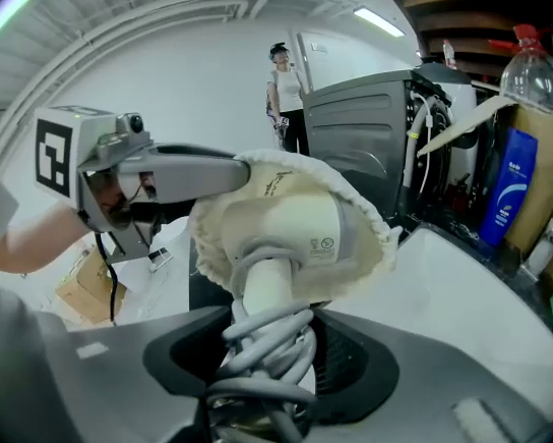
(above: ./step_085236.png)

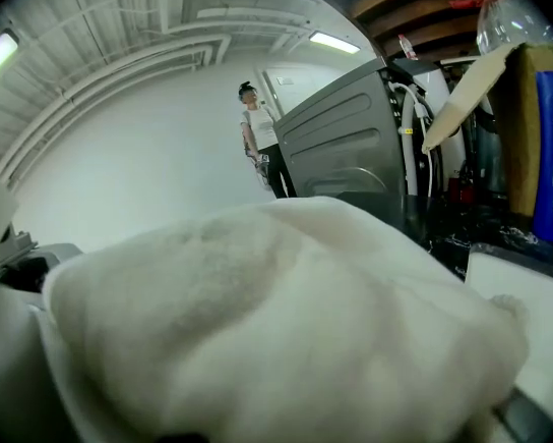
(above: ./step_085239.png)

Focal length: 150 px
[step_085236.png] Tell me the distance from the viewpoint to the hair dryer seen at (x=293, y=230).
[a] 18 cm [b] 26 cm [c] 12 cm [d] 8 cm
c

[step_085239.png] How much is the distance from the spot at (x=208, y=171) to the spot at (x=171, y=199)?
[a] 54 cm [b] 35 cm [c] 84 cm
a

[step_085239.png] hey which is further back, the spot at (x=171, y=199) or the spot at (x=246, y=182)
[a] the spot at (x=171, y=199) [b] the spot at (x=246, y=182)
b

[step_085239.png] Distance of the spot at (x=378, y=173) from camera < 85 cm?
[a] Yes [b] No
a

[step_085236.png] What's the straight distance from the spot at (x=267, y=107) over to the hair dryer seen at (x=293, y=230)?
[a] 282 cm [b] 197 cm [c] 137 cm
b

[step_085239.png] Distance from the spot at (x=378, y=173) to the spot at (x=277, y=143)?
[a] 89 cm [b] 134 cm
b

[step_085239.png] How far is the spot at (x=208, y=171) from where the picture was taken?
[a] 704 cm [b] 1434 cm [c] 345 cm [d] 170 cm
d

